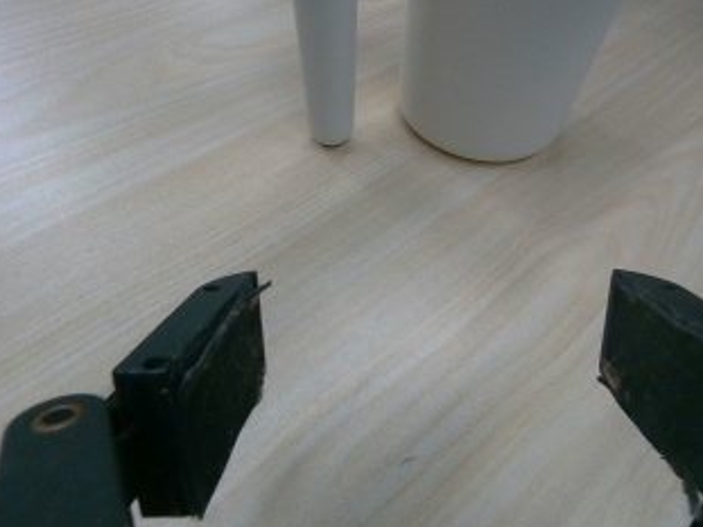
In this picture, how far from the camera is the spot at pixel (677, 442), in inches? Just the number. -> 2.9
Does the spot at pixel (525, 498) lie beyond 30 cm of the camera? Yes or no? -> no
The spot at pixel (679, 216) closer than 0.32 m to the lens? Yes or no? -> yes
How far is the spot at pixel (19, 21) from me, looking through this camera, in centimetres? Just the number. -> 24.1
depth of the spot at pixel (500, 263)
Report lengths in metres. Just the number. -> 0.161
